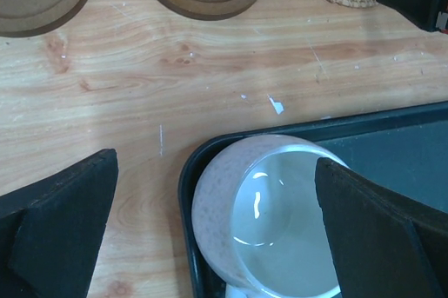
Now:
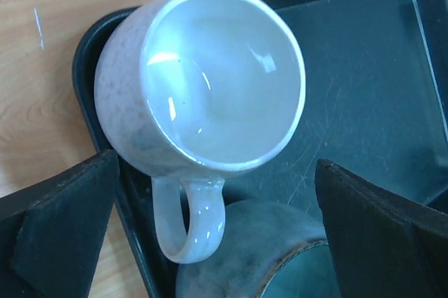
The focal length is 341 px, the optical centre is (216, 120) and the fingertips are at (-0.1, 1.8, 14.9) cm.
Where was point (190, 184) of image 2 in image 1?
out of view
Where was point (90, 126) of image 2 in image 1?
[183, 221]
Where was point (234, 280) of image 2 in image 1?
out of view
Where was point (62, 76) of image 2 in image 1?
[171, 178]
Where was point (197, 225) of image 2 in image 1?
out of view
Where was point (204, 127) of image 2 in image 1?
[280, 239]
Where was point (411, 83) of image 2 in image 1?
out of view
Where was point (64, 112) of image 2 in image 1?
[167, 207]
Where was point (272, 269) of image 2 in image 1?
out of view
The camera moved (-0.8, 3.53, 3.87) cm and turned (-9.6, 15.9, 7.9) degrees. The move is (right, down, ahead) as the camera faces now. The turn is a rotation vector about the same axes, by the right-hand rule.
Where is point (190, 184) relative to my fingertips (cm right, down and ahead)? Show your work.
Same point in image 1: out of view, so can't triangulate
Depth by eye ≈ 14.7 cm
Right of the camera = (x - centre x) * depth / focal length = (190 - 216) * 14.7 / 341 = -1.1 cm
Down from the camera = (y - centre y) * depth / focal length = (184 - 120) * 14.7 / 341 = 2.8 cm
Offset = (right, down, depth) - fingertips = (-1.1, 2.8, 14.7) - (-0.1, 1.8, 14.9) = (-1.0, 1.0, -0.2) cm
Between the fingers? yes
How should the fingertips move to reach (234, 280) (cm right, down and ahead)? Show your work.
Same point in image 1: out of view, so can't triangulate
Depth by eye ≈ 15.6 cm
Right of the camera = (x - centre x) * depth / focal length = (234 - 216) * 15.6 / 341 = 0.8 cm
Down from the camera = (y - centre y) * depth / focal length = (280 - 120) * 15.6 / 341 = 7.3 cm
Offset = (right, down, depth) - fingertips = (0.8, 7.3, 15.6) - (-0.1, 1.8, 14.9) = (0.9, 5.5, 0.7) cm
Between the fingers? no
